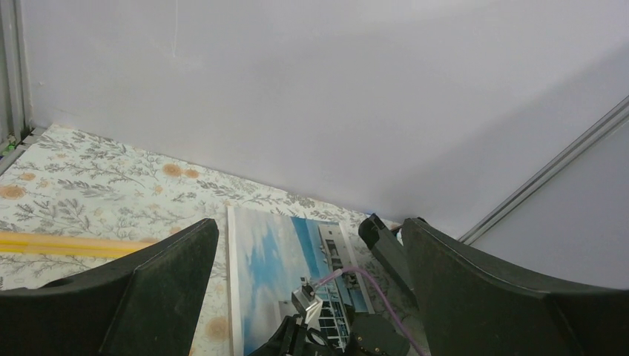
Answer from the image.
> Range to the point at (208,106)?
~63.5 centimetres.
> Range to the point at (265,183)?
~79.4 centimetres.
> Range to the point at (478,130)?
~75.8 centimetres.
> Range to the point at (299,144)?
~72.5 centimetres.
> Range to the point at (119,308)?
~7.3 centimetres.
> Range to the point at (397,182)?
~84.7 centimetres.
